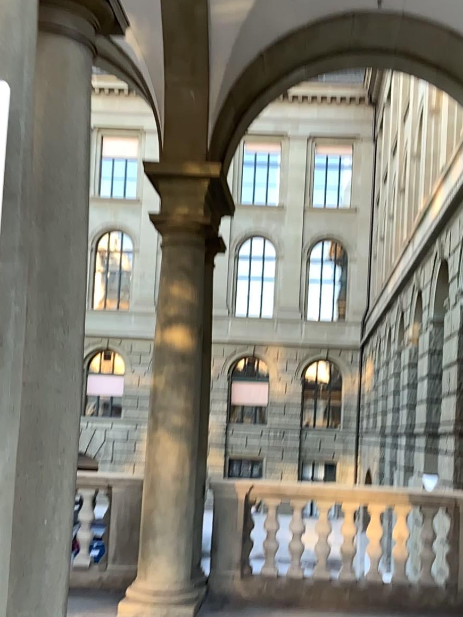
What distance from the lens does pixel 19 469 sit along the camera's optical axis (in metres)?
2.99

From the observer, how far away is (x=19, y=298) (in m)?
2.98

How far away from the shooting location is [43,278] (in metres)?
3.12

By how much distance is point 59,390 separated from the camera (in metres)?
3.11

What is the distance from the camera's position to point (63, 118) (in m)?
3.31

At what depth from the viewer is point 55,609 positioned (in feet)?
10.1

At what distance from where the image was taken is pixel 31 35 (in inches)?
108

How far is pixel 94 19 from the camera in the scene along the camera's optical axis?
3.39 m

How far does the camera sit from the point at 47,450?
3.07 meters

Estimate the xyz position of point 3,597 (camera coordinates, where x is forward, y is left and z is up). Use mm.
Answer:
(2568, 695, -882)
